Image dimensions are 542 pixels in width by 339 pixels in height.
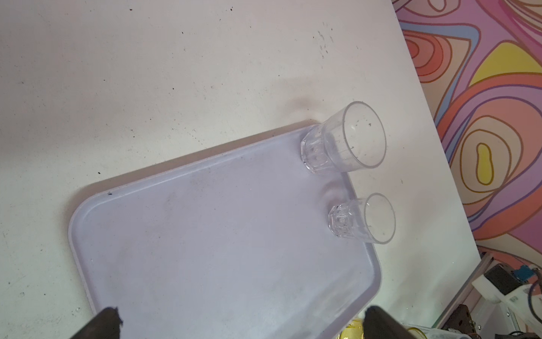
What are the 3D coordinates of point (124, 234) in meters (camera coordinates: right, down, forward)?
(-0.148, 0.061, 0.237)

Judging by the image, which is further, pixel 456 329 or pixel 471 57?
pixel 471 57

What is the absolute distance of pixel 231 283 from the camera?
0.292m

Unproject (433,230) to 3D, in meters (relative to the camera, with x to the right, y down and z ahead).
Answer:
(0.334, 0.121, 0.570)

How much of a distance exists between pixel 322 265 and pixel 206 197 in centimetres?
19.8

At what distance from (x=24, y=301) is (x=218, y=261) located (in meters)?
0.177

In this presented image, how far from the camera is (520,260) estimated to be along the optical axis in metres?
0.657

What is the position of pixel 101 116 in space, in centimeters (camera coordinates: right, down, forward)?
(-17.9, -5.2, 24.8)

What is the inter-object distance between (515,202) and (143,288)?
0.785 meters

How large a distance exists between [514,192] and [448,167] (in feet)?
0.443

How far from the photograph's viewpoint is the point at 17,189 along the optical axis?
19.8cm

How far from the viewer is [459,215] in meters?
0.646

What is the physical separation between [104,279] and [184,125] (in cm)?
17.5

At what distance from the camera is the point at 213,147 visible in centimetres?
31.5

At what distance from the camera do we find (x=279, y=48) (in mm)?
417

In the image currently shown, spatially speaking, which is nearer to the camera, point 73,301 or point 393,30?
point 73,301

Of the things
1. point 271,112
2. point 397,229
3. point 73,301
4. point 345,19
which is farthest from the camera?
point 345,19

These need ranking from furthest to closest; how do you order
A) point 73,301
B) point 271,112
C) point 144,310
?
point 271,112
point 144,310
point 73,301

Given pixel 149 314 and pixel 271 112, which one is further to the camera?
pixel 271 112

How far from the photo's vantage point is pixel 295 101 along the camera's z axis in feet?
1.361

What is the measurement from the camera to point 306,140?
386 millimetres

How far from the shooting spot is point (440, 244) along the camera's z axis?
57.5cm

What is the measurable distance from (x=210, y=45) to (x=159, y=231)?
0.239 metres
